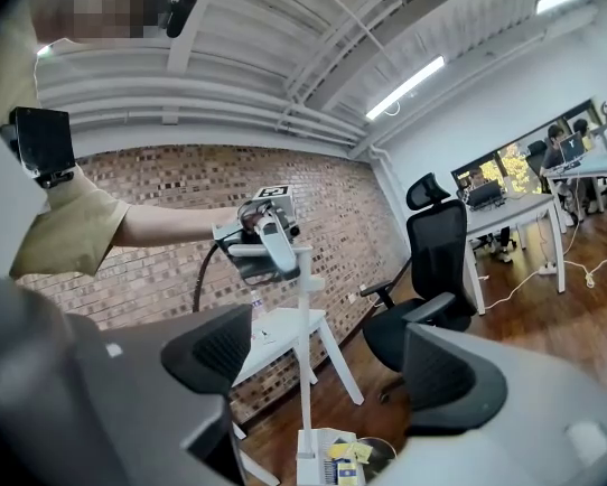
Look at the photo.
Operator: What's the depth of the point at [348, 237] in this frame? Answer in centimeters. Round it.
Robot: 212 centimeters
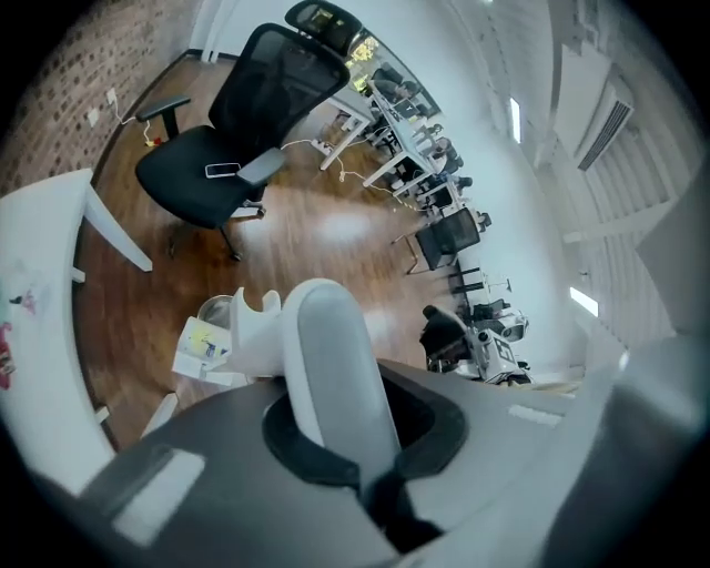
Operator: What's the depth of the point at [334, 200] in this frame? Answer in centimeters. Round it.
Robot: 162 centimeters
